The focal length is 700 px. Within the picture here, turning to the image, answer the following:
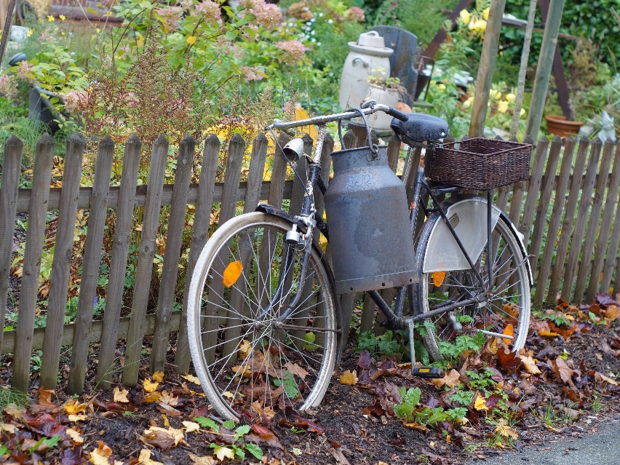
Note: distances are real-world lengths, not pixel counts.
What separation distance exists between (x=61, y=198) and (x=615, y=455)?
2.76m

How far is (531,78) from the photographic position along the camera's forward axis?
1186 cm

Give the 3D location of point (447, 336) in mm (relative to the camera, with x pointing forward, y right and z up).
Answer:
(4056, 798, -602)

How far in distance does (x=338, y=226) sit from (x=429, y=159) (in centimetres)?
93

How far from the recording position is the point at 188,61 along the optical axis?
410 cm

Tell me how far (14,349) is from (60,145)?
114 inches

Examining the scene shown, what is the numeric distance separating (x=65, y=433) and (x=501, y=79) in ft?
33.0

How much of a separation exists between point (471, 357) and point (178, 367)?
1.63 m

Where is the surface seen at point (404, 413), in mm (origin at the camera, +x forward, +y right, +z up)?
(3305, 448, -855)

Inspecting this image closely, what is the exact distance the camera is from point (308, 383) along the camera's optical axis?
354cm

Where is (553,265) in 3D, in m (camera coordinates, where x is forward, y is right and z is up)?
(5.10, 1.77, -0.24)

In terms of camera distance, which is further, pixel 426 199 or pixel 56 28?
pixel 56 28

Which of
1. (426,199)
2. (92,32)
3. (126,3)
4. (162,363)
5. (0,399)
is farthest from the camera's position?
(92,32)

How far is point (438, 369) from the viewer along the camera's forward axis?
361 centimetres

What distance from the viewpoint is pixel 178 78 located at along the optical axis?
3.66 meters

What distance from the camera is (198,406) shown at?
3.07m

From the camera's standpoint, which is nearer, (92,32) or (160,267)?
(160,267)

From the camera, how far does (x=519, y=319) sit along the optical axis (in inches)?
172

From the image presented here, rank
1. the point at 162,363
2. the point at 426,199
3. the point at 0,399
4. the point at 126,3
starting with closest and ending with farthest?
the point at 0,399
the point at 162,363
the point at 426,199
the point at 126,3

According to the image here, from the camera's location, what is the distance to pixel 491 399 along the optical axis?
3.60 meters

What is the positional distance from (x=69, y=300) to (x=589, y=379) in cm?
295

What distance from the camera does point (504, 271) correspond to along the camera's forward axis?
4572 mm

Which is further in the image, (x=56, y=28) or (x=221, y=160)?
(x=56, y=28)
